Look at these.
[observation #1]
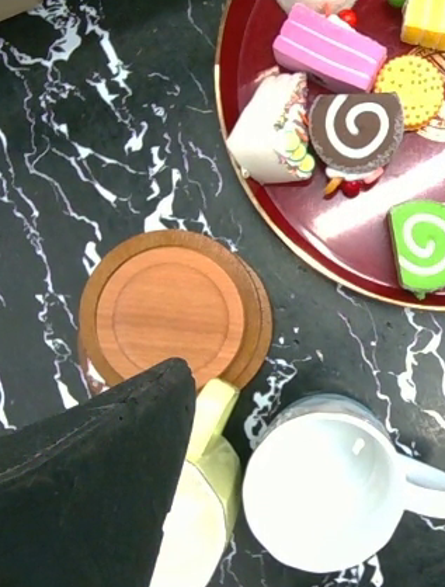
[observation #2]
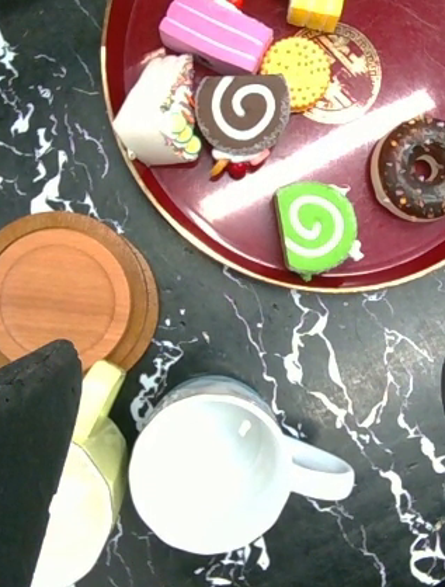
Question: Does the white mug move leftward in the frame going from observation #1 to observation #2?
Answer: yes

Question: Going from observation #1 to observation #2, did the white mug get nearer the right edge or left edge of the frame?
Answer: left edge

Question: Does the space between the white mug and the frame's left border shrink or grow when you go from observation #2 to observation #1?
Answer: grow

